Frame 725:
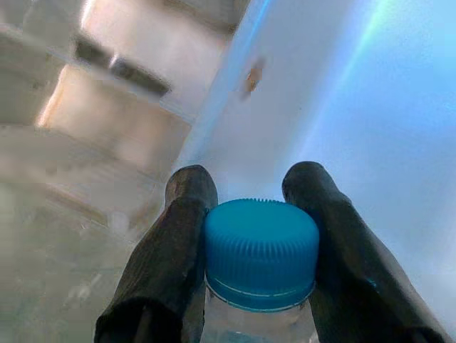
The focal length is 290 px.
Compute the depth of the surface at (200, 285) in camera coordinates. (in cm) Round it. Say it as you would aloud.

Seven centimetres

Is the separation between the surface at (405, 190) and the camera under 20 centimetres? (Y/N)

Y

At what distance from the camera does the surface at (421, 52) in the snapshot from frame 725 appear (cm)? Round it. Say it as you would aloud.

Fourteen centimetres

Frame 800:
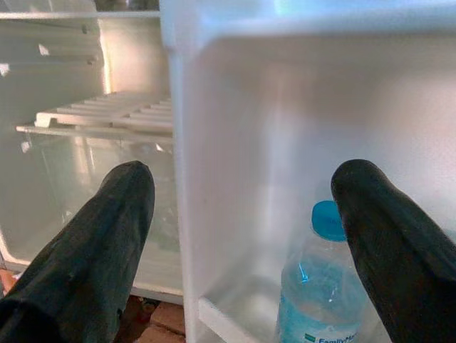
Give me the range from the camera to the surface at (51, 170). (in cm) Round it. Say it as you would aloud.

Fifty-six centimetres

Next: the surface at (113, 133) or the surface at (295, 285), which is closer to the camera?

The surface at (295, 285)

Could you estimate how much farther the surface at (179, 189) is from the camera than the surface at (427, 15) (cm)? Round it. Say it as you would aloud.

Eleven centimetres

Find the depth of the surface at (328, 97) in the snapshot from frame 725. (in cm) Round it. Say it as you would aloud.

Sixteen centimetres

